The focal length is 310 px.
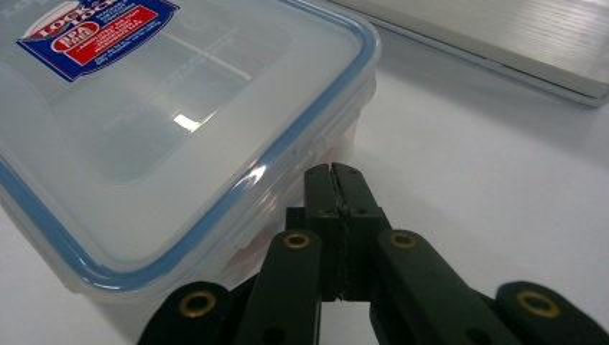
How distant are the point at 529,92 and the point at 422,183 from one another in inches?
3.81

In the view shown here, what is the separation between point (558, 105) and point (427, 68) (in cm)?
7.8

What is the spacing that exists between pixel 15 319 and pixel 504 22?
321mm

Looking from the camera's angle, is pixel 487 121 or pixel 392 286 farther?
pixel 487 121

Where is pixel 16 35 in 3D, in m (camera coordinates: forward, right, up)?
(0.130, -0.120, 0.057)

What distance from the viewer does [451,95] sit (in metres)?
0.19

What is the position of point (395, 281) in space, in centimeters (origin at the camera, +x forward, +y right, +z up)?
(6.1, 1.8, -2.1)

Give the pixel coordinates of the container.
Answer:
(178, 108)

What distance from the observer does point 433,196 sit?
16.0cm

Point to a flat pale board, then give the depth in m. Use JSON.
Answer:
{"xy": [504, 35], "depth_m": 0.197}

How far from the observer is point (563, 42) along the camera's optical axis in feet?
0.63

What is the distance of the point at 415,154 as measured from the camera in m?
0.17

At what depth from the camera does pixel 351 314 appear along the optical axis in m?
0.13

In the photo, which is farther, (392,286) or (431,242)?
(431,242)

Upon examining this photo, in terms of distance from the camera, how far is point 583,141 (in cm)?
17.1

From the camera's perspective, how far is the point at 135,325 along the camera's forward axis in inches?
5.46

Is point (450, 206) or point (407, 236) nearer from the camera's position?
point (407, 236)

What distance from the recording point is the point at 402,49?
0.705ft
